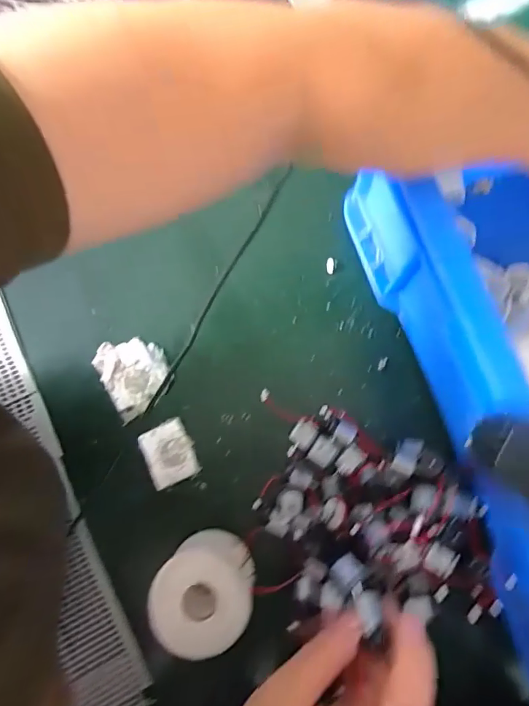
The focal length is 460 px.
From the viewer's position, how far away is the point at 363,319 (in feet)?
1.296

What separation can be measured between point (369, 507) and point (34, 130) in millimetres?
306

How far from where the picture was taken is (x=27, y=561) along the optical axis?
0.254m

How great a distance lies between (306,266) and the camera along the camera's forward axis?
389mm

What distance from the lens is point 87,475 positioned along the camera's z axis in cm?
36.9

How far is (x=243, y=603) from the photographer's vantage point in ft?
0.965

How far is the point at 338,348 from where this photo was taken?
0.389 meters

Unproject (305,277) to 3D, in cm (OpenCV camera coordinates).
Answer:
(3.5, -6.4, 39.0)

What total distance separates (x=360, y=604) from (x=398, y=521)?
12.0 centimetres

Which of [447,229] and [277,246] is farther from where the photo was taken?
[277,246]

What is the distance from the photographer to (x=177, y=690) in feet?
1.585

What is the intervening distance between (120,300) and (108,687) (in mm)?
293

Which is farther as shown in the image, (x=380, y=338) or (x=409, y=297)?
(x=380, y=338)

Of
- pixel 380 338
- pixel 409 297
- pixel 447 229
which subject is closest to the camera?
pixel 447 229

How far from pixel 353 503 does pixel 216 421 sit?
0.413 ft

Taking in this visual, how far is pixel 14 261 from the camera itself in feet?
0.657

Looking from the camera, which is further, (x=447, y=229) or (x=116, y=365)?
(x=116, y=365)

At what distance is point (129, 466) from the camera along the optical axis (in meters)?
0.372

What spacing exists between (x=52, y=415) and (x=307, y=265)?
9.68 inches

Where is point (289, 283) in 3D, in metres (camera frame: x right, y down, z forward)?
(0.021, -0.059, 0.388)

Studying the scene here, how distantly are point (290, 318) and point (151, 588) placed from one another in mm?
225

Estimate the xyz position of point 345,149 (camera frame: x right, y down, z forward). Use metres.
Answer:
(0.041, -0.103, 0.232)

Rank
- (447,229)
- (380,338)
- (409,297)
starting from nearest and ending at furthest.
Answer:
(447,229), (409,297), (380,338)
